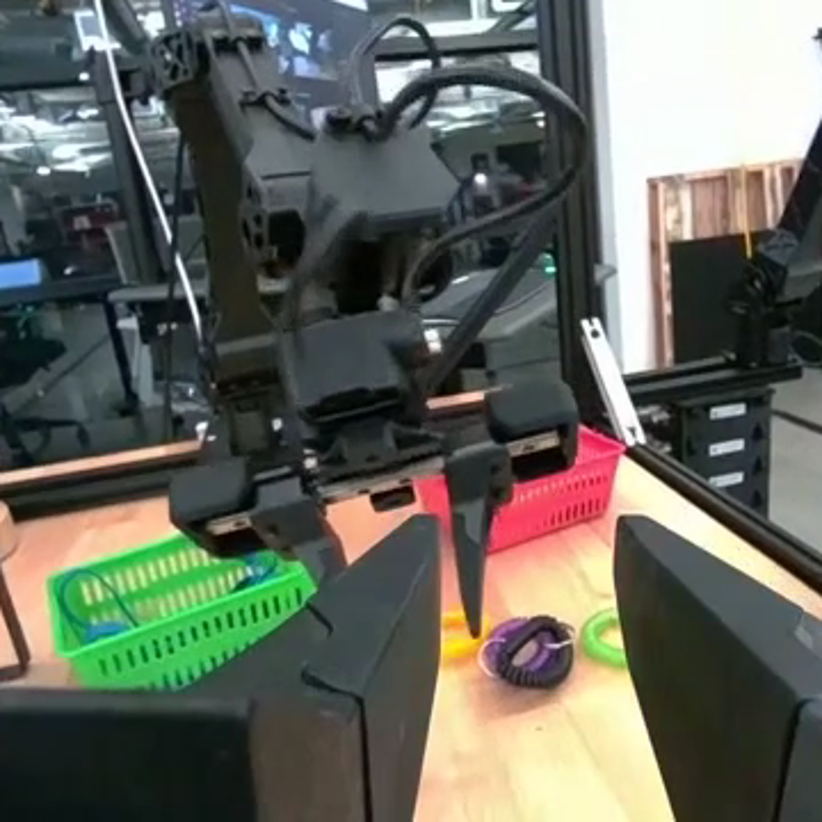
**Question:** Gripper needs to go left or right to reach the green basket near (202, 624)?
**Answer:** left

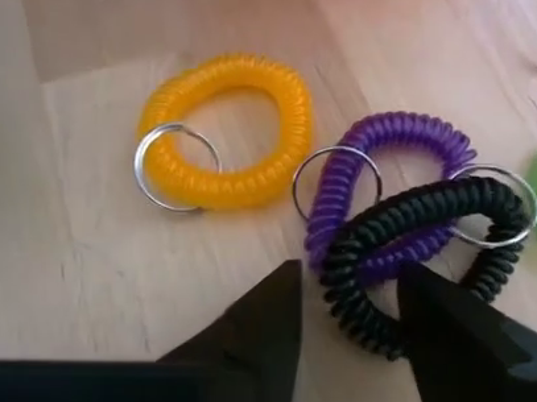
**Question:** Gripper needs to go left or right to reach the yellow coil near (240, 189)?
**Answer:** left

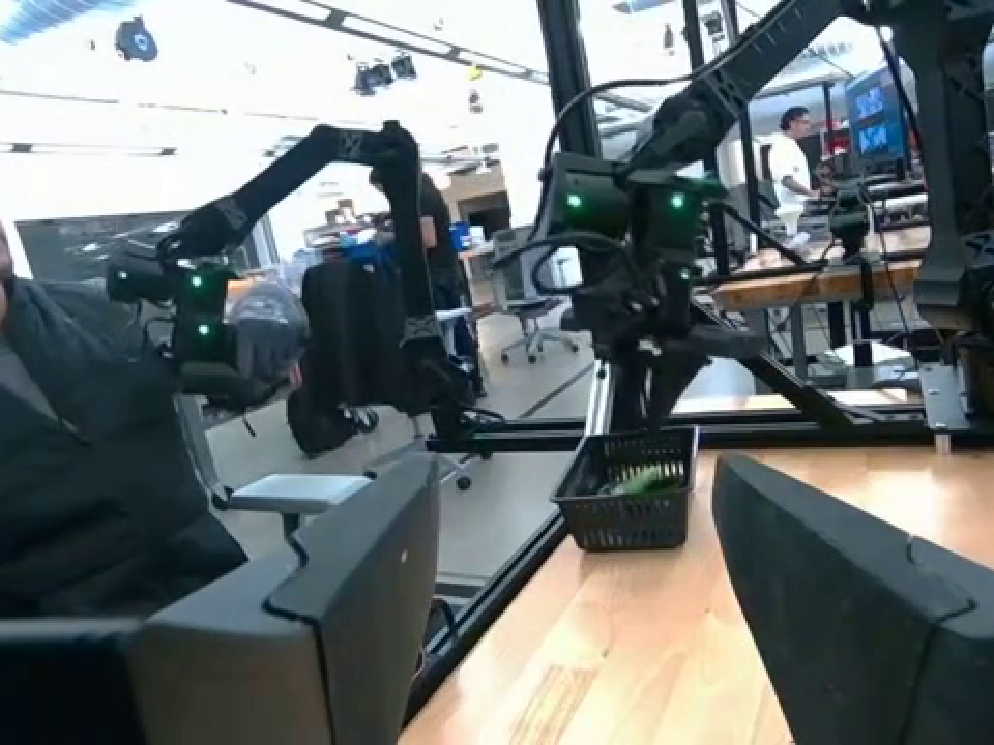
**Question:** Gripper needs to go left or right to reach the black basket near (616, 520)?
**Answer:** right

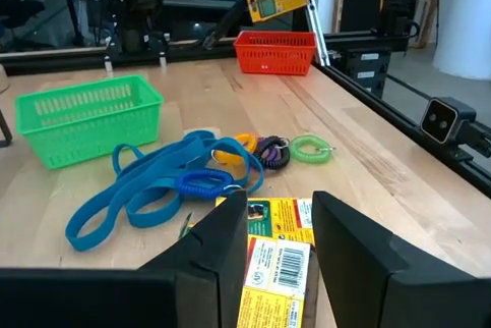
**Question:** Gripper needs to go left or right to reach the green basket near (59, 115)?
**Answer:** left

